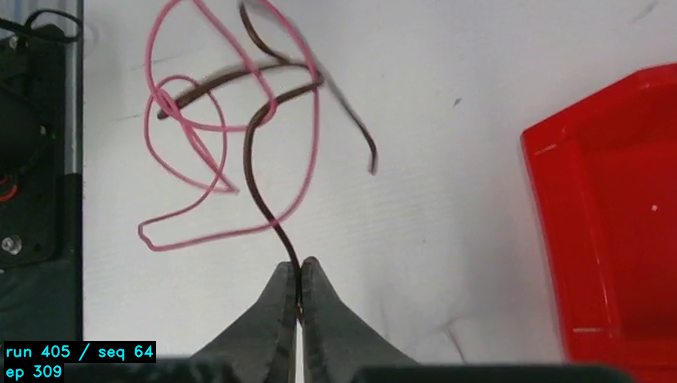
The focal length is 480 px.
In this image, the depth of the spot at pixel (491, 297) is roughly 27 cm.
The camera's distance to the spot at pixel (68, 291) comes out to 33 cm.
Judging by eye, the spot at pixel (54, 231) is 34 cm from the camera.
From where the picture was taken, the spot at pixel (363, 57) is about 33 cm away.
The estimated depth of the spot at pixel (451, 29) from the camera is 32 cm.
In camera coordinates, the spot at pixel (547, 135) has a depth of 25 cm.
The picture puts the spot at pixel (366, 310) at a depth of 28 cm.
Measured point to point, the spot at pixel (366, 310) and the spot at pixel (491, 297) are 7 cm apart.
